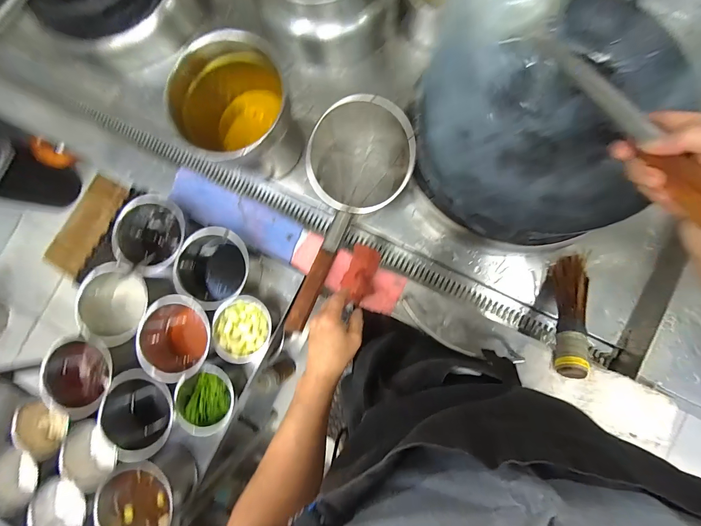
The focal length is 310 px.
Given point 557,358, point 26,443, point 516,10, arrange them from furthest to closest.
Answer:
point 26,443 > point 557,358 > point 516,10

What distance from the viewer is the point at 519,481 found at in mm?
199

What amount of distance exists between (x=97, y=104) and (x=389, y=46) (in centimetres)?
89.7

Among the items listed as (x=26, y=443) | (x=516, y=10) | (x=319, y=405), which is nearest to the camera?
(x=319, y=405)

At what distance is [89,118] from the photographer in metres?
0.880

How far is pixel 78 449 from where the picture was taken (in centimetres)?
64.9

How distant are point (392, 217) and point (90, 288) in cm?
69.3

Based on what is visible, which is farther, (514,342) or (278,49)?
(278,49)

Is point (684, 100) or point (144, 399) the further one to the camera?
point (144, 399)

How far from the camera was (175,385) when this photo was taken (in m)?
0.617

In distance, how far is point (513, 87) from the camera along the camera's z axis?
50.5 centimetres

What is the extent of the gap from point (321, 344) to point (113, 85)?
109.8 cm

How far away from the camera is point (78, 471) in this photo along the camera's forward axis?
2.084ft

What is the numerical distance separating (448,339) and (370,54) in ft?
2.437

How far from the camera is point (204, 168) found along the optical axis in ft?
2.558

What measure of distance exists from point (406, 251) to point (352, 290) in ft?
0.618

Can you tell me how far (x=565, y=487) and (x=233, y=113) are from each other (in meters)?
0.814

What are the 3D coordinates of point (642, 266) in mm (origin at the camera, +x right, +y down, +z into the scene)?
(598, 7, 626)

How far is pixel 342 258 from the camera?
0.658 m

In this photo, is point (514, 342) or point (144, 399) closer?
point (514, 342)

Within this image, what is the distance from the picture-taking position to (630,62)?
52.2 cm

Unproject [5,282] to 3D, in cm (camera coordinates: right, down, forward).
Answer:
(-193.5, 11.2, 171.0)

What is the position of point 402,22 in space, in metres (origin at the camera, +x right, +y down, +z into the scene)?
(0.130, -0.600, 0.762)
